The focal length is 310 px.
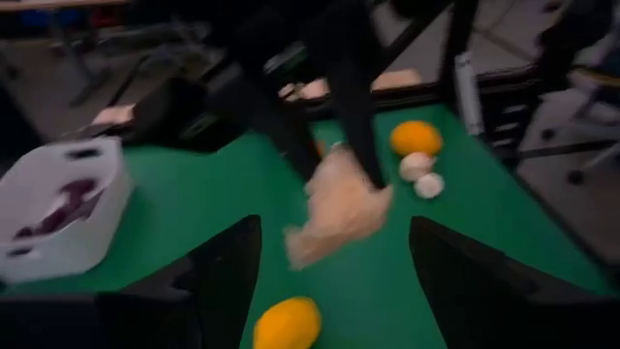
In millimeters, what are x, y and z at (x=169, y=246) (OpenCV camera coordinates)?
(-195, 94, 426)

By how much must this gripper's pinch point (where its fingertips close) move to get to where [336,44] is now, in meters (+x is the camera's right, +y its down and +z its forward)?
(0.001, -0.077, 0.027)

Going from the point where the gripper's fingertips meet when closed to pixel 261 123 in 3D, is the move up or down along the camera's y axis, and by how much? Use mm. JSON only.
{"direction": "up", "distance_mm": 46}

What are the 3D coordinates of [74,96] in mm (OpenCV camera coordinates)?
(-2076, -707, 2705)

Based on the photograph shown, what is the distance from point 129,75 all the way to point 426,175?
130.83 inches

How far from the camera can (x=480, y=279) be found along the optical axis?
0.228 feet

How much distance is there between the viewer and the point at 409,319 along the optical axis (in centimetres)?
33.1

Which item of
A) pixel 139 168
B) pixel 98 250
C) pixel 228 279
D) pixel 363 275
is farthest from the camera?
pixel 139 168

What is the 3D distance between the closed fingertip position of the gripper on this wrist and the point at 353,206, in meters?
0.024

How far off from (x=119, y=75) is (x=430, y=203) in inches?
133.74

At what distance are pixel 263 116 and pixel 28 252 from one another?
15.32 inches

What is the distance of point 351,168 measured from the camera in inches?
5.55

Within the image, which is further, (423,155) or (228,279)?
(423,155)

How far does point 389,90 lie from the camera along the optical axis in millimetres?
682

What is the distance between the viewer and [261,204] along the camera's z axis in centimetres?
47.3

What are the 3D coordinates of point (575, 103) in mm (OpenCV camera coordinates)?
(1932, -545, 2274)

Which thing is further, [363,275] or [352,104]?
[363,275]

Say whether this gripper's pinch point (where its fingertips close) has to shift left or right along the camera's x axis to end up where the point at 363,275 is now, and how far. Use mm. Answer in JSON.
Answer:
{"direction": "right", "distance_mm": 51}

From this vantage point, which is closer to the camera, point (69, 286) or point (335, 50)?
point (335, 50)

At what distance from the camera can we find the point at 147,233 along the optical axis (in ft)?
1.466

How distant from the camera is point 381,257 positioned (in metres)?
0.390

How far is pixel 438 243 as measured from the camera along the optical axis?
87 millimetres

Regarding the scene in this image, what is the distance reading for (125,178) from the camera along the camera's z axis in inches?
19.30

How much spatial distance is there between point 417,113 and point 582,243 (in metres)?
0.345

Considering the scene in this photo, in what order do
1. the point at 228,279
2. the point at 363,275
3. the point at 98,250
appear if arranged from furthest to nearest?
1. the point at 98,250
2. the point at 363,275
3. the point at 228,279

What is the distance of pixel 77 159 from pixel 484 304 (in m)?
0.607

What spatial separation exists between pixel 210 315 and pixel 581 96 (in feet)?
10.260
